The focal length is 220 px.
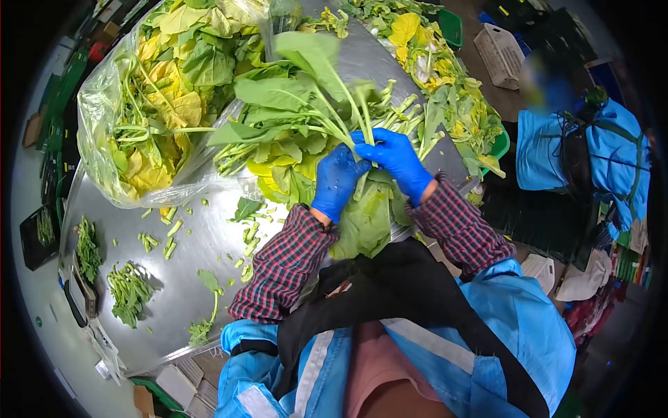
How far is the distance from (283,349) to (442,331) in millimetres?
170

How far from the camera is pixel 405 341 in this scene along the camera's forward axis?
6.09 inches

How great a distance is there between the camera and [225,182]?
0.437 meters

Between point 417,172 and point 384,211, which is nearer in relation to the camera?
point 417,172

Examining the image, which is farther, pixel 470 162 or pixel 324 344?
pixel 470 162

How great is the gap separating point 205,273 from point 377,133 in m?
0.586

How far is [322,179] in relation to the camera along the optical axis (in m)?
0.322

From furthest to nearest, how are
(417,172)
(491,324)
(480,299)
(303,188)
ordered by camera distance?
1. (303,188)
2. (417,172)
3. (480,299)
4. (491,324)

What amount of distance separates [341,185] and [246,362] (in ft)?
0.906

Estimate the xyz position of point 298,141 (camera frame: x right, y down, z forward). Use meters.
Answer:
(-0.079, -0.145, 0.400)

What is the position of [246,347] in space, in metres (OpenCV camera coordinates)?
(-0.120, 0.173, 0.222)

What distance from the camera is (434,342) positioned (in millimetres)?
141

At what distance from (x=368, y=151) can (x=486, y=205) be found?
1534mm

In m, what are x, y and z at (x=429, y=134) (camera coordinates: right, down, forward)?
(0.225, -0.200, 0.470)

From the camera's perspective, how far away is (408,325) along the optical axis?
16.3cm

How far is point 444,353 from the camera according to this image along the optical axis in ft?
0.431

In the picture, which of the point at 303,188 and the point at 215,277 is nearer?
the point at 303,188

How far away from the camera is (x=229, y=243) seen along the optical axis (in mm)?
531

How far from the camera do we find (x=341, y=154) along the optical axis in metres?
0.324

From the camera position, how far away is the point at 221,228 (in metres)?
0.526

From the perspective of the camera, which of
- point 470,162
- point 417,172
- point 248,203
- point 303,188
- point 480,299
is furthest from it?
point 470,162

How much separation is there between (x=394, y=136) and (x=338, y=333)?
0.278 metres

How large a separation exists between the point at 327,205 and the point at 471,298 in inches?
9.63
